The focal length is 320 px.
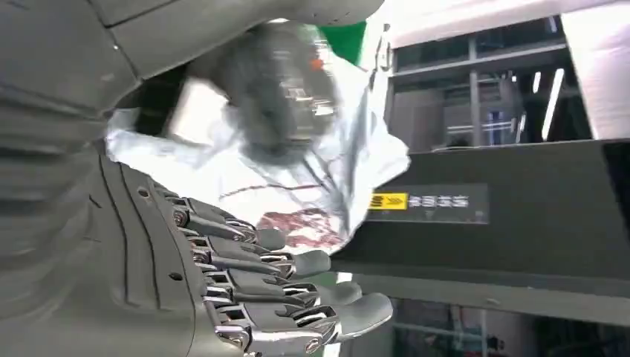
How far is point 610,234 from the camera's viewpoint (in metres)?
0.281

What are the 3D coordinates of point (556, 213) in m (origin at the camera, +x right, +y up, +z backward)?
(0.234, -0.031, -0.307)

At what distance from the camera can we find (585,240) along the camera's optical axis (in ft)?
0.937

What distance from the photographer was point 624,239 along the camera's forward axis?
27.5cm

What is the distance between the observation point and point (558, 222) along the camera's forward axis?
0.302 m

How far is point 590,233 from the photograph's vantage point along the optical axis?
0.287 meters

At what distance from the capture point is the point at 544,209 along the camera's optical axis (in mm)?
314

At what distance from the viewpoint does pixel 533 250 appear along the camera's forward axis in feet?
0.975

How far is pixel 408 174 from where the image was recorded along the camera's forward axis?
0.395 m

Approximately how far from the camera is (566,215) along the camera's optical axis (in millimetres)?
303
